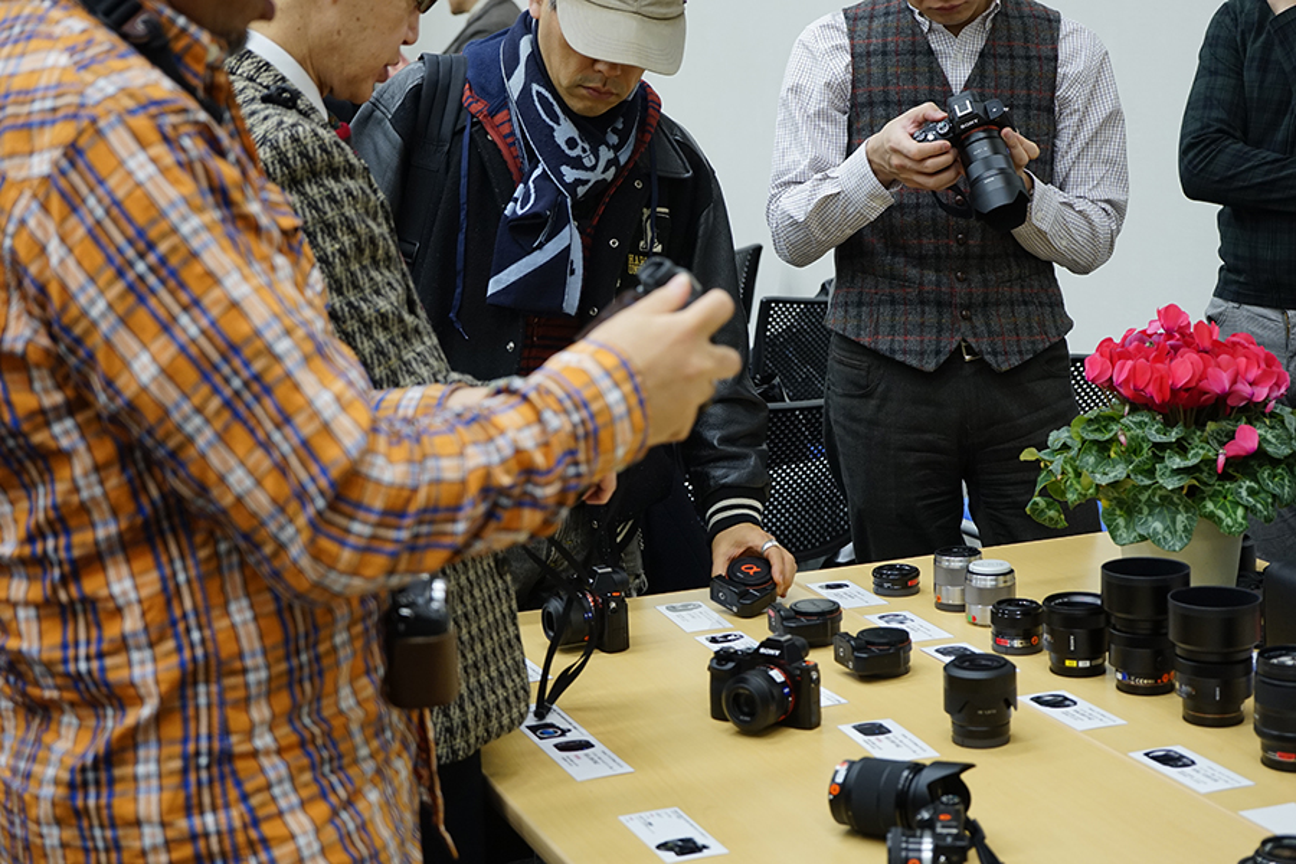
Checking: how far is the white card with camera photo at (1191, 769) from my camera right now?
180 cm
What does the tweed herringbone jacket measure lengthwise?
62 cm
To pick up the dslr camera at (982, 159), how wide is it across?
11 cm
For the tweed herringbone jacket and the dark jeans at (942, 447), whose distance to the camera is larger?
the dark jeans
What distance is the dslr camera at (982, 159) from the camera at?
254 cm
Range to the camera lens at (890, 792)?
167 cm
